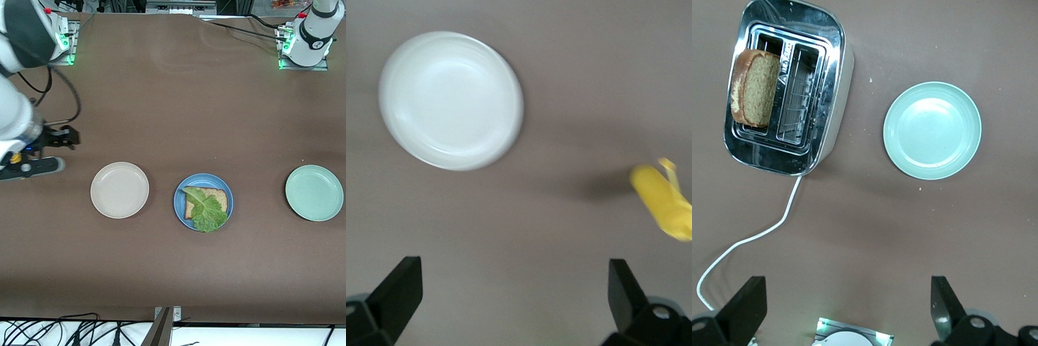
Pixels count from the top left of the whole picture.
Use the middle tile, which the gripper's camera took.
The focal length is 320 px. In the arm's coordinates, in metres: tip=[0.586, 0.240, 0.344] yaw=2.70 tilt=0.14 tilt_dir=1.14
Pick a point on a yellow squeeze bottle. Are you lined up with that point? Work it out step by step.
Yellow squeeze bottle: at (667, 202)
Where the gripper would land: (529, 130)
Gap right in the picture ≈ 0.176 m
Gap up in the picture ≈ -0.071 m
Picture right, in the arm's axes = (cos(yaw), sin(yaw)) = (cos(2.70), sin(2.70)) = (-0.904, 0.427)
Picture up, in the arm's axes = (-sin(yaw), cos(yaw)) = (-0.427, -0.904)
Move = gap right * picture right + gap up * picture up = 0.176 * (-0.904, 0.427) + (-0.071) * (-0.427, -0.904) = (-0.129, 0.139) m
Goal = tip + move = (0.586, 0.240) + (-0.129, 0.139) = (0.457, 0.379) m
Length of the move = sqrt((-0.129)^2 + 0.139^2) = 0.190 m
Lined up (within 0.02 m)? 0.190 >= 0.02, so no
